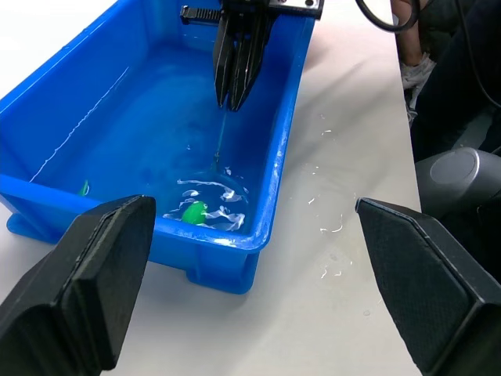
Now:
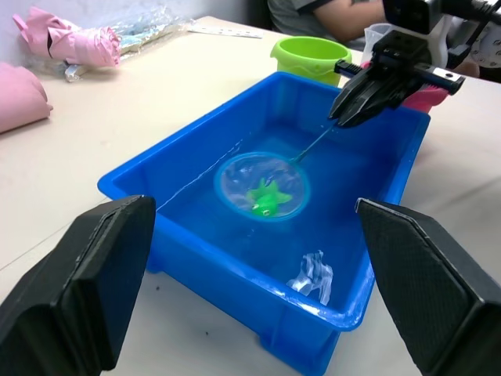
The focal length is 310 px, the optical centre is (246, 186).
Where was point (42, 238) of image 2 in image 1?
out of view
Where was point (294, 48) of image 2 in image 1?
out of view
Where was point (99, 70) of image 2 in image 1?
out of view
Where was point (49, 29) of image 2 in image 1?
out of view
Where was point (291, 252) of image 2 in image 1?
[201, 184]
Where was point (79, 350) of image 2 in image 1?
on the gripper
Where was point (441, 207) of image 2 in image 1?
[338, 106]
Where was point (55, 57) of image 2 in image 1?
out of view
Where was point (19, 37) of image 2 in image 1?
out of view
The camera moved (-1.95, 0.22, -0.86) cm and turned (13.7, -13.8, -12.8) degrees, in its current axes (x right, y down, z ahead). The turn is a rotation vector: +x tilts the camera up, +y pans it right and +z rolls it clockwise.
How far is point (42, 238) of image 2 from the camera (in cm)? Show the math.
In image 1: out of view, so can't triangulate
Depth by eye ≈ 28.7 cm
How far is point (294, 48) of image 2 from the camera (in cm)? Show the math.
In image 1: out of view, so can't triangulate
Depth by eye ≈ 48.4 cm
